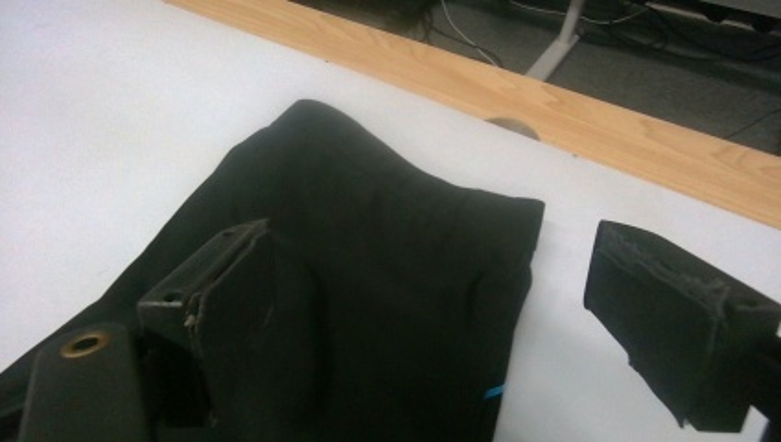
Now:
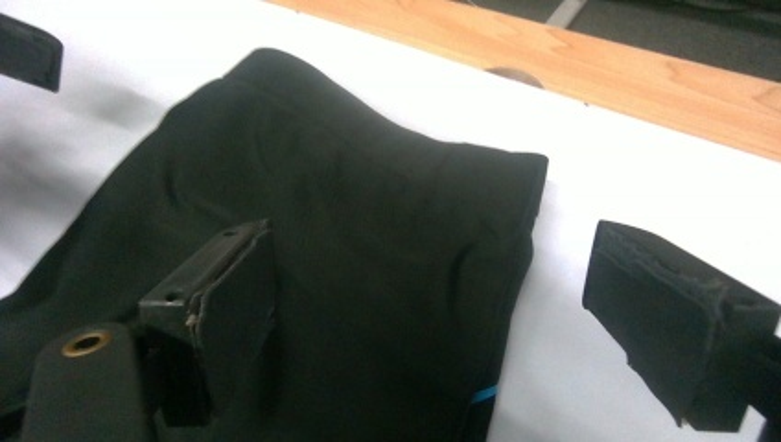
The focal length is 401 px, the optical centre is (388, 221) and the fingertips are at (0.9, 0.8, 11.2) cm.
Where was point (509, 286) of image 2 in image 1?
[513, 305]
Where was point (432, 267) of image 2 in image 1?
[452, 290]
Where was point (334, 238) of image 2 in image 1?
[371, 264]
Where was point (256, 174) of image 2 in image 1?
[306, 207]
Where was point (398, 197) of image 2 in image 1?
[424, 231]
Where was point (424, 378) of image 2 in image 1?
[445, 379]
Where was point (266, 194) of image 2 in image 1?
[315, 226]
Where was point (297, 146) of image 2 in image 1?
[339, 185]
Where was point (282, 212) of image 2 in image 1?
[329, 241]
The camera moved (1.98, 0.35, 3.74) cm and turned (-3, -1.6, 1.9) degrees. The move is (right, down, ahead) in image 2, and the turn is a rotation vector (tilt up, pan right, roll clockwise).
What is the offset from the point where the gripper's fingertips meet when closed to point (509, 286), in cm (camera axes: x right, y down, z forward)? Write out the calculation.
Match in image 1: (513, 305)
Lens distortion: small
With the camera's turn undone = (513, 305) rotated by (3, 1.6, -1.9) degrees = (527, 280)
Parallax in x = 527 - 509 = 18 px
Pixels from centre = 527 - 388 = 139 px
Depth = (focal length * move right - pixels from centre * move ahead) / parallax = (401 * 1.98 - 139 * 3.74) / 18 = (793.98 - 519.86) / 18 = 274.12 / 18 = 15.2 cm
Right of the camera = (x - centre x) * depth / focal length = (509 - 388) * 15.2 / 401 = 4.6 cm
Down from the camera = (y - centre y) * depth / focal length = (286 - 221) * 15.2 / 401 = 2.5 cm
From the fingertips = (right, down, depth) - fingertips = (4.6, 2.5, 15.2) - (0.9, 0.8, 11.2) = (3.7, 1.7, 4.0) cm
Is that point where the fingertips would close? no
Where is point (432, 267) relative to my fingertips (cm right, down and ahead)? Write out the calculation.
Match in image 1: (452, 290)
Lens distortion: small
With the camera's turn undone = (452, 290) rotated by (3, 1.6, -1.9) degrees = (465, 267)
Parallax in x = 465 - 432 = 33 px
Pixels from centre = 465 - 388 = 77 px
Depth = (focal length * move right - pixels from centre * move ahead) / parallax = (401 * 1.98 - 77 * 3.74) / 33 = (793.98 - 287.98) / 33 = 506 / 33 = 15.3 cm
Right of the camera = (x - centre x) * depth / focal length = (432 - 388) * 15.3 / 401 = 1.7 cm
Down from the camera = (y - centre y) * depth / focal length = (267 - 221) * 15.3 / 401 = 1.8 cm
From the fingertips = (right, down, depth) - fingertips = (1.7, 1.8, 15.3) - (0.9, 0.8, 11.2) = (0.8, 1.0, 4.1) cm
Is that point where the fingertips would close? no
